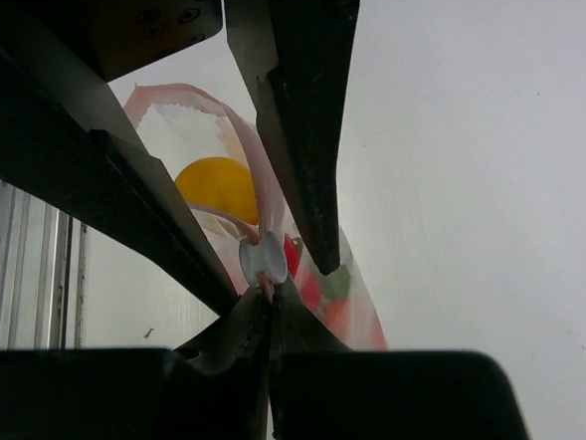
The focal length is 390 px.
Going straight from the surface at (x=367, y=212) to the surface at (x=582, y=120) covers 28 cm.
Measured point to point, the surface at (x=25, y=290) and the surface at (x=300, y=203) are 45 cm apart.
The surface at (x=417, y=90) sits 50 cm from the camera.
